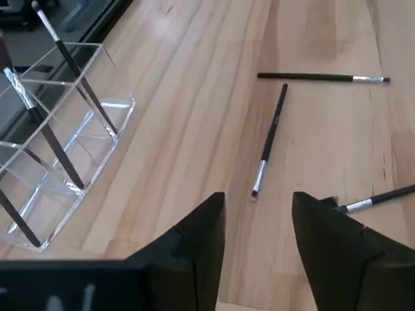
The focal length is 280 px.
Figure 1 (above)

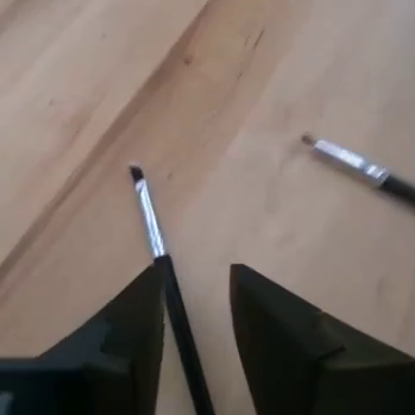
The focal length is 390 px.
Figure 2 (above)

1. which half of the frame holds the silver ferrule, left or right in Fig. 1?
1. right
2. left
2.
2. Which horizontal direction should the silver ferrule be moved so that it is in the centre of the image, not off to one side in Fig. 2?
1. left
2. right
1.
